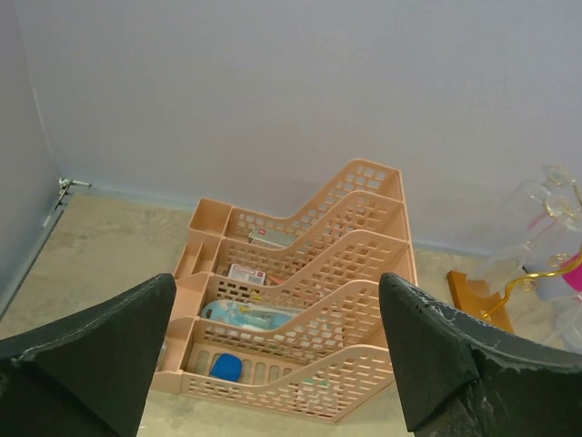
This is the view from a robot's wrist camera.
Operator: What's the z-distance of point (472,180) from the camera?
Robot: Point (472,180) sits about 77.3 cm away.
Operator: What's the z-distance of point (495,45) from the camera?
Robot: Point (495,45) sits about 56.4 cm away.
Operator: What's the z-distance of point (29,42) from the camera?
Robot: Point (29,42) sits about 53.5 cm away.
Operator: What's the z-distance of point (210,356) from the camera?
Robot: Point (210,356) sits about 57.0 cm away.
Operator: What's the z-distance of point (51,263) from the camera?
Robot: Point (51,263) sits about 60.5 cm away.
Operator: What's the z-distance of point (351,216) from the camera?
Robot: Point (351,216) sits about 56.1 cm away.
